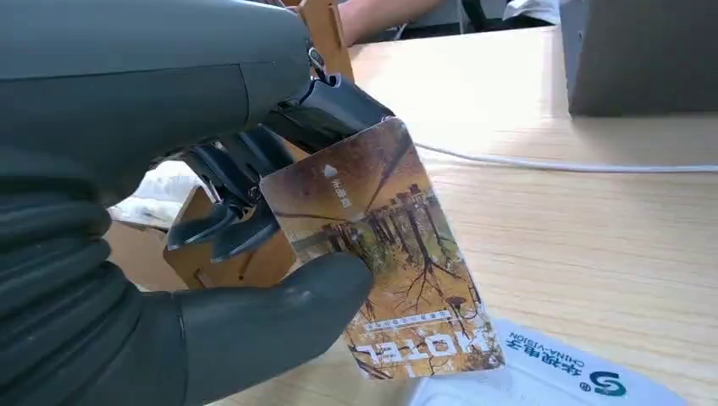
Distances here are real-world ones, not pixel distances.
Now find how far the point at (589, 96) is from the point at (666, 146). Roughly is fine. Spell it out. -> Six centimetres.
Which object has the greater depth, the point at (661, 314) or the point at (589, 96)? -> The point at (589, 96).
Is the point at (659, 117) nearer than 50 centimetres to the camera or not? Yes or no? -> Yes.
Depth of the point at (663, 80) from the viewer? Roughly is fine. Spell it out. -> Twenty-three centimetres.
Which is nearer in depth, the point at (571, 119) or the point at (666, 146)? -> The point at (666, 146).
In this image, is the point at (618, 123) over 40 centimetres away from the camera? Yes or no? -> No.
